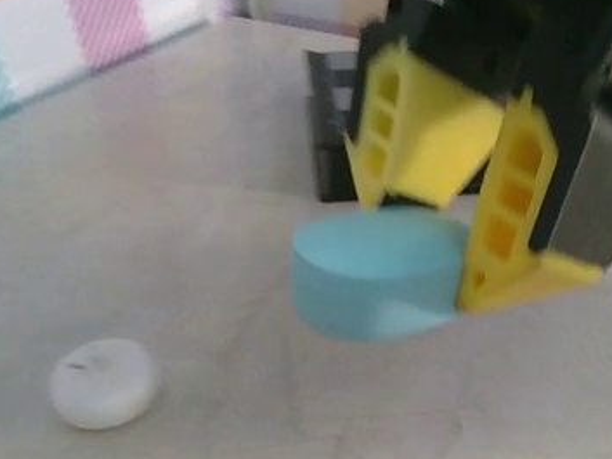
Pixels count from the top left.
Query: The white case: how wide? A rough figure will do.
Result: 5 cm
